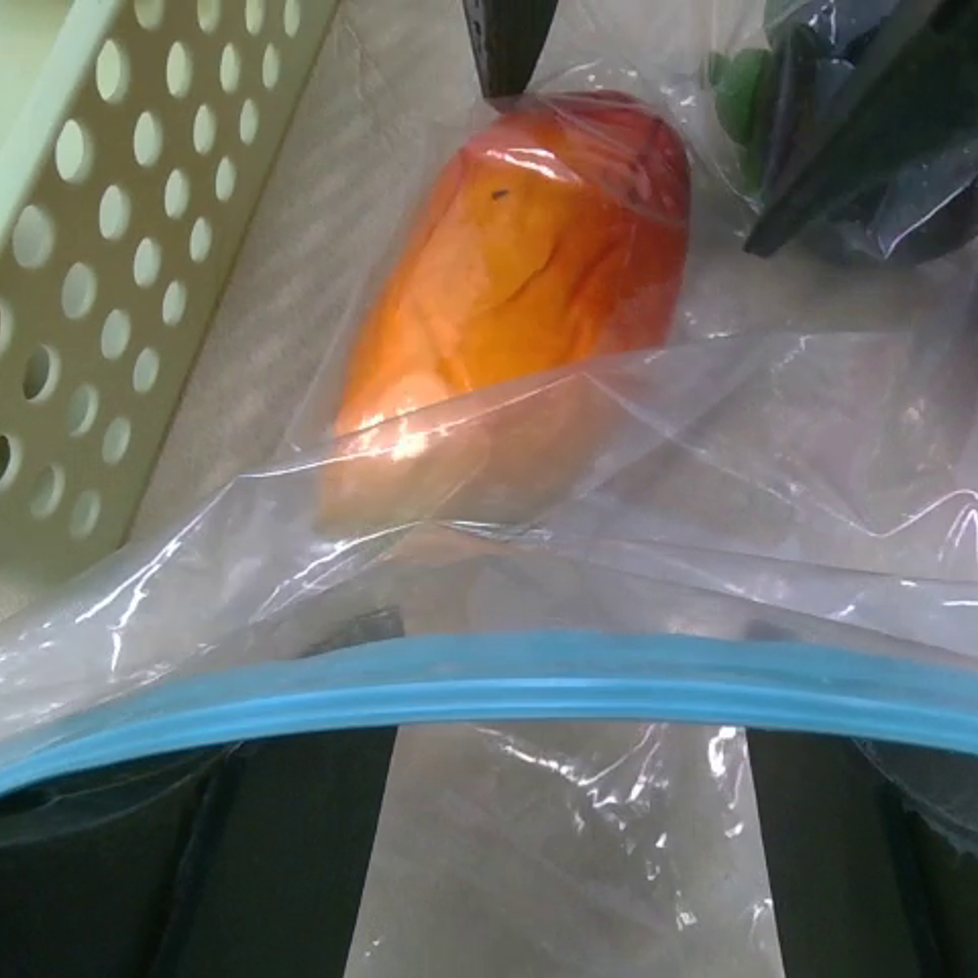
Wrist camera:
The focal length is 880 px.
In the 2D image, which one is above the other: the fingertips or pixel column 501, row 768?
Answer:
the fingertips
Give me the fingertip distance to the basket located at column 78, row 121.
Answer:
4.3 inches
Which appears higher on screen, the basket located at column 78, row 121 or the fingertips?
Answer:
the basket located at column 78, row 121
